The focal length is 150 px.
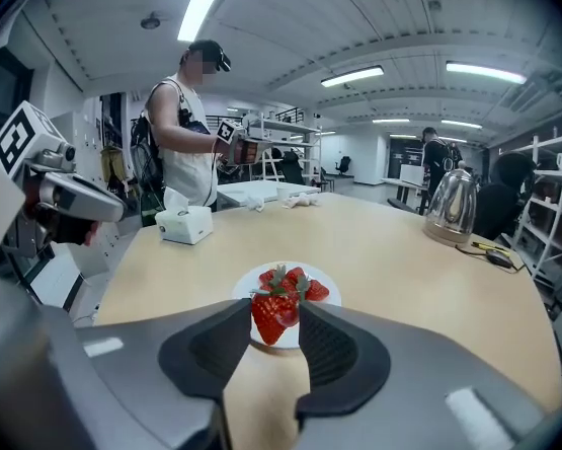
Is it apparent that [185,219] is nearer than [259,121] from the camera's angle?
Yes

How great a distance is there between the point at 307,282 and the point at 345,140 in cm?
648.1

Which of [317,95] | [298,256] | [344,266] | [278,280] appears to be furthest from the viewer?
[317,95]

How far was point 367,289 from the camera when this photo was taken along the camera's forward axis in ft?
0.701

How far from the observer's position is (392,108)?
331.2cm

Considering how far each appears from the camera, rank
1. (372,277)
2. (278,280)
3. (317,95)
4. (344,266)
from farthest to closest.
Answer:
(317,95) > (344,266) > (372,277) > (278,280)

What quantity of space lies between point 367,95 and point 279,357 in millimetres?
4912

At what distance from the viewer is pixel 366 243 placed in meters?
0.343

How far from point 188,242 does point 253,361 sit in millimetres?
318

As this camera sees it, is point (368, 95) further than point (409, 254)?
Yes

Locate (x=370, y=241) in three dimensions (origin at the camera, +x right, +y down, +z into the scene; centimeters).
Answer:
(22.2, 4.1, 35.0)

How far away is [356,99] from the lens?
3129mm

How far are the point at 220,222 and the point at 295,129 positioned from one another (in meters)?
3.881

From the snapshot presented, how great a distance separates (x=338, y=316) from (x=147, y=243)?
50.4 centimetres

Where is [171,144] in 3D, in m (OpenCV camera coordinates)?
(-0.417, -0.310, 0.469)

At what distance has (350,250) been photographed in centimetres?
31.9

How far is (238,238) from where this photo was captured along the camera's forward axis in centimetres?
38.6

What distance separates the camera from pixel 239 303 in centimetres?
9.6

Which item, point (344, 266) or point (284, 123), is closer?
point (344, 266)

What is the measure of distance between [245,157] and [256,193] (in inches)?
16.59

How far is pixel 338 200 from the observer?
29.38 inches

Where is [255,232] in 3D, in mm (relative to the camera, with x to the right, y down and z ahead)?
(-70, 21, 419)

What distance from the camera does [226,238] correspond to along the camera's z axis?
0.387 metres
